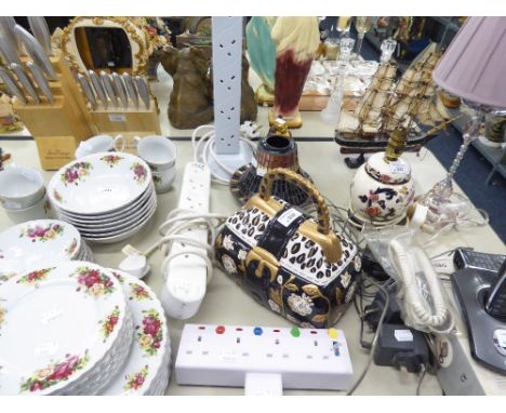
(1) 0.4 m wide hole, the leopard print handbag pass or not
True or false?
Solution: True.
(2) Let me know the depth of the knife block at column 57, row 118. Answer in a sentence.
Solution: The camera is 0.975 m from the knife block at column 57, row 118.
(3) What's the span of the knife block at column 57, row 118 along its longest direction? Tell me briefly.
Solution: 0.256 m end to end.
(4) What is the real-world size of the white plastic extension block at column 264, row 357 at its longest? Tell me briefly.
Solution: around 0.256 m
